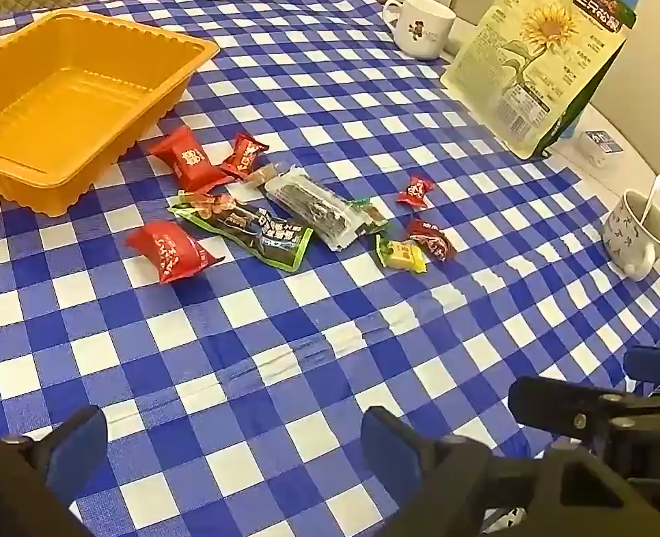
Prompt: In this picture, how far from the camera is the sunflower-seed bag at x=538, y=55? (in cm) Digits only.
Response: 58.9

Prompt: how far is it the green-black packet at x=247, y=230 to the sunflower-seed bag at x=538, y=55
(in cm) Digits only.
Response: 46.7

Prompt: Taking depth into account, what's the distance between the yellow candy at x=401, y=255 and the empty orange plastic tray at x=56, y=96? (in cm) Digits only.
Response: 38.9

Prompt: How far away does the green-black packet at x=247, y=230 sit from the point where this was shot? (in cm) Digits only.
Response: 39.1

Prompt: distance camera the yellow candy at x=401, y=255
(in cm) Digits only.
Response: 42.8

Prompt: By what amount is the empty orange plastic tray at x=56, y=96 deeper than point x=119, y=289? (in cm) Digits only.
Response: 12.3

